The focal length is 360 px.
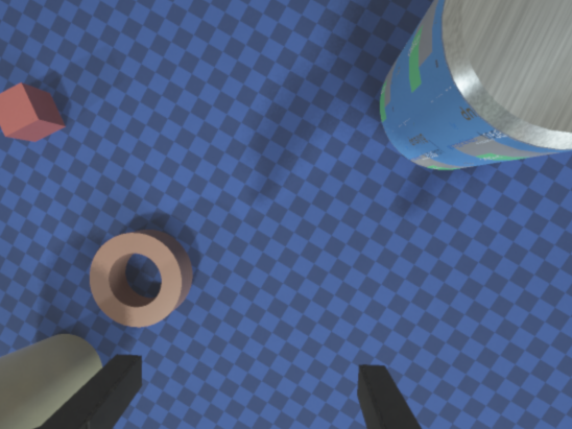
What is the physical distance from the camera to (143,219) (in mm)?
228

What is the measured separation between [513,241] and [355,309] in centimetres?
9.9

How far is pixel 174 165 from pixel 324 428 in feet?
0.619

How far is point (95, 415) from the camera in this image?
0.095m

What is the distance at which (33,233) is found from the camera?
9.23 inches

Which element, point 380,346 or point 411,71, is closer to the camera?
point 411,71

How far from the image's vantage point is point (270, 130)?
0.219m

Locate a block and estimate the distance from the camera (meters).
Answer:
(26, 113), 0.206 meters

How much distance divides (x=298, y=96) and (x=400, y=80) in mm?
72

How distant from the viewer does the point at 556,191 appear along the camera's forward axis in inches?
8.21

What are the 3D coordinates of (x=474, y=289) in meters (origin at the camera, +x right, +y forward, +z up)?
(0.111, 0.216, -0.044)

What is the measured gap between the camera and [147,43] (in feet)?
0.725

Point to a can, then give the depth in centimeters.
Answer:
(507, 68), 10.3 centimeters

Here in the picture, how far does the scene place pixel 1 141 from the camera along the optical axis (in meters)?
0.232

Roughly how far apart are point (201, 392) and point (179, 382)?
0.016 m

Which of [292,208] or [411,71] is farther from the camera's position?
[292,208]

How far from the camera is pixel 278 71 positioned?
216 mm

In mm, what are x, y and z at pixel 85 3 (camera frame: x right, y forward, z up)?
(-122, 222, 128)

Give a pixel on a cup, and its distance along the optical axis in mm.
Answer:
(19, 388), 174 mm
